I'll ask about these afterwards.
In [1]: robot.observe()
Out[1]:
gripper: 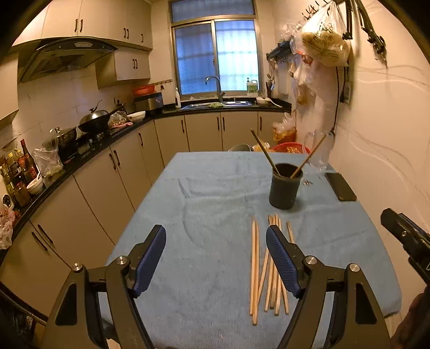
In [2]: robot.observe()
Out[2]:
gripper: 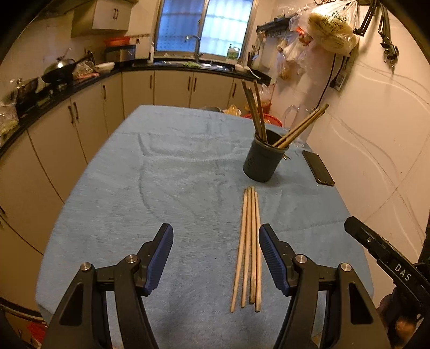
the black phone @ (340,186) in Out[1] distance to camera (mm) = 446
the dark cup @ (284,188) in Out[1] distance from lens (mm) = 370
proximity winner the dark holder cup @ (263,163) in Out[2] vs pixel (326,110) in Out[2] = dark holder cup @ (263,163) in Out[2]
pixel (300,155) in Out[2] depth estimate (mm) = 511
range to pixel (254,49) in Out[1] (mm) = 1567
